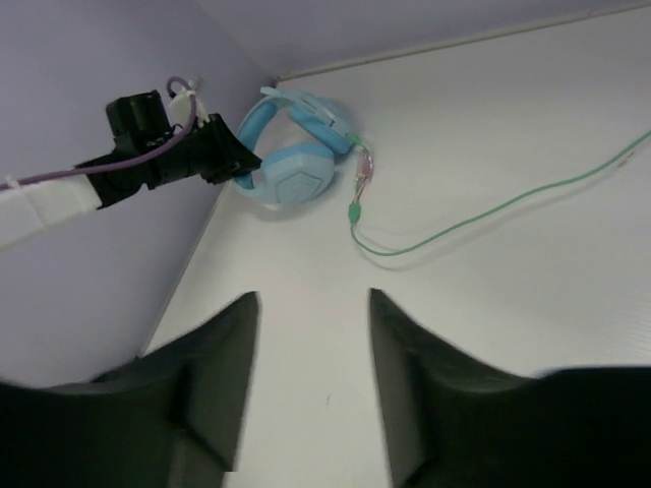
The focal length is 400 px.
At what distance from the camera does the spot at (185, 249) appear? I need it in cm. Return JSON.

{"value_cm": 83.2}

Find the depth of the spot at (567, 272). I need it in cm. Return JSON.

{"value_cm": 35.8}

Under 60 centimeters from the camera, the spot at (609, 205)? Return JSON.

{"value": true}

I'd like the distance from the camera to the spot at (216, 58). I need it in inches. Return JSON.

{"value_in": 31.5}

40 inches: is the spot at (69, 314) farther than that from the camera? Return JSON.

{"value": false}

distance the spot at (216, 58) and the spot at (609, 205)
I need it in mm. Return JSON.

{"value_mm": 735}

